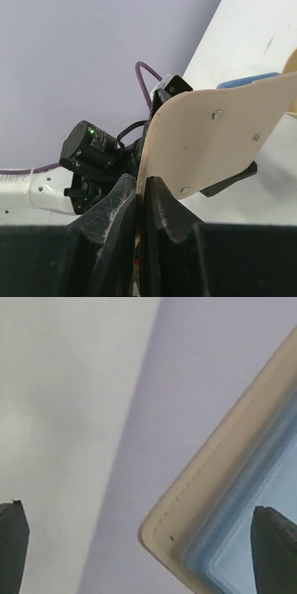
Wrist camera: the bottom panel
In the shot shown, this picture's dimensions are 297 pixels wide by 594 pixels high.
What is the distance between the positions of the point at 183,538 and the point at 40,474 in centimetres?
28.5

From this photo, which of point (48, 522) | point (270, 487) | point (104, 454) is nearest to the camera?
point (270, 487)

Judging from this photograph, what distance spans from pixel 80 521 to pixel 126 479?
0.157 m

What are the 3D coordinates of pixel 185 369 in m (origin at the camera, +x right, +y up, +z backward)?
(0.054, 0.110, -0.814)

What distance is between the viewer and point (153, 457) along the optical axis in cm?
80.6

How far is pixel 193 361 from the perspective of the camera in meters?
0.814

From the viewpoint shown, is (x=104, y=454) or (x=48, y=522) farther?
(x=104, y=454)

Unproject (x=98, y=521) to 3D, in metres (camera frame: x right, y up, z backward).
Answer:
(-0.072, -0.109, -0.804)

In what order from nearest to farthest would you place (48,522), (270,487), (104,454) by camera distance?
(270,487)
(48,522)
(104,454)

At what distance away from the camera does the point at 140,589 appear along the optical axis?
0.791 m

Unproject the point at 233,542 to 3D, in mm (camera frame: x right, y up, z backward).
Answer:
(29, -33, -187)

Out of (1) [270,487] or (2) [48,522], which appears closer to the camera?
(1) [270,487]

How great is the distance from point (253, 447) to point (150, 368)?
0.630 meters

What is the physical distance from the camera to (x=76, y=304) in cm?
43.0

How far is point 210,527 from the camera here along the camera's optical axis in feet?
0.628

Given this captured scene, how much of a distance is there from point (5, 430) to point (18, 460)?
42 millimetres

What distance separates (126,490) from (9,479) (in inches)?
16.55

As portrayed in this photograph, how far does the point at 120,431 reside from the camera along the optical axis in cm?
76.2

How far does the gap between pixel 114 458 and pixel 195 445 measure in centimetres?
11.7

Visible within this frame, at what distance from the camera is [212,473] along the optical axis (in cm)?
19.6

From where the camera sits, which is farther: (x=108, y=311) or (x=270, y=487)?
(x=108, y=311)

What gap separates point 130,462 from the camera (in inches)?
31.81

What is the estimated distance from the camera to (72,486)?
0.587m
